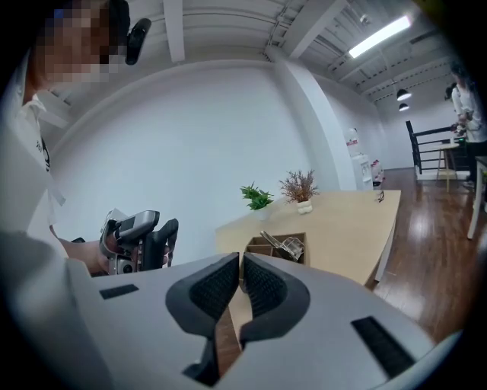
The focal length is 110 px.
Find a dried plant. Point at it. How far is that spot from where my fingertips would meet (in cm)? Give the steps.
Where the fingertips would meet: pixel (234, 250), depth ≈ 10.7 cm
Dried plant: pixel (298, 187), depth ≈ 64.5 cm
Forward = object depth - fingertip depth = 64.5 - 10.7 = 53.8 cm
Right of the fingertips ≈ 34.9 cm
Down from the fingertips ≈ -10.3 cm
Distance = √(forward² + right² + down²) = √(53.8² + 34.9² + (-10.3)²) = 65.0 cm
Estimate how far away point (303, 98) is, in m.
1.093
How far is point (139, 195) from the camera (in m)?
0.863
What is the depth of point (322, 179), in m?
1.369
